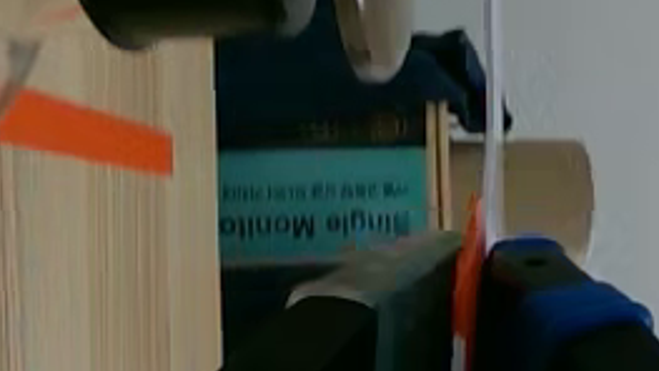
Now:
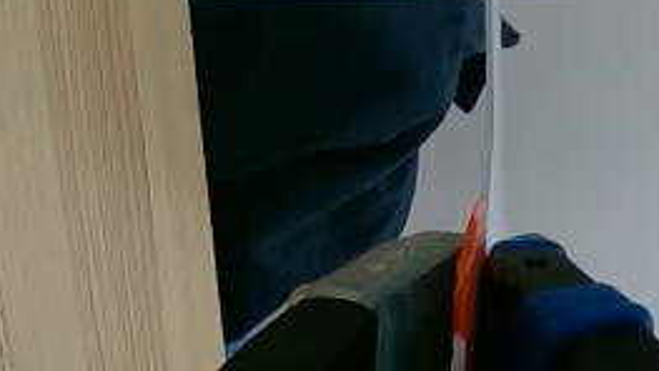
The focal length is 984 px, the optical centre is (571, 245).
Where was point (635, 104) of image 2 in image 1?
hidden
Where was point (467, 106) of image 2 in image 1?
hidden
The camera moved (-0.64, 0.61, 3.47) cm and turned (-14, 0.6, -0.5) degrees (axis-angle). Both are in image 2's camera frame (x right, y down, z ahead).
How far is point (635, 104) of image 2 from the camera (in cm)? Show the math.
In image 1: hidden, so can't triangulate
Depth by eye ≈ 139.5 cm
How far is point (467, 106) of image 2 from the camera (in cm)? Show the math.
In image 1: hidden, so can't triangulate
Depth by eye ≈ 71.1 cm
